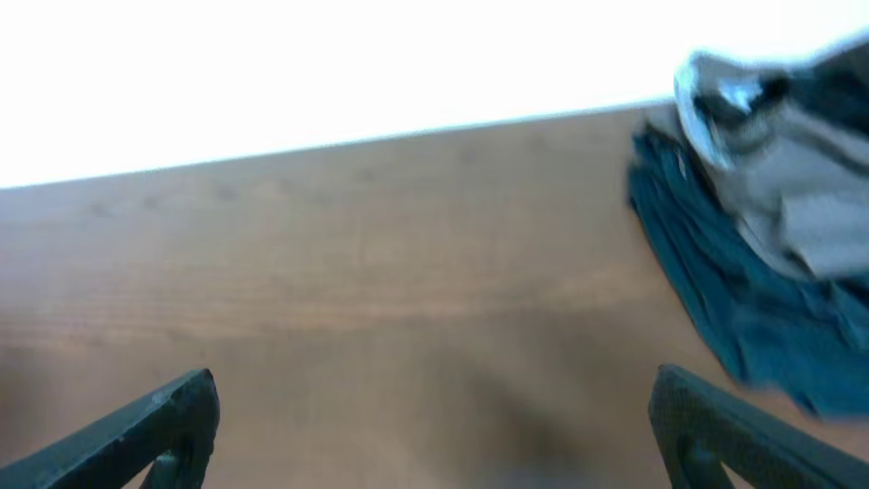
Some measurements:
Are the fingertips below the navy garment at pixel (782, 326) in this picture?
yes
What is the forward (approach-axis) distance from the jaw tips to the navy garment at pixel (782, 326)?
17.7 centimetres
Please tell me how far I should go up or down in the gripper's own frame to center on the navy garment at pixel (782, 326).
10.5 centimetres down
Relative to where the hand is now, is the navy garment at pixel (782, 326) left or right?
right
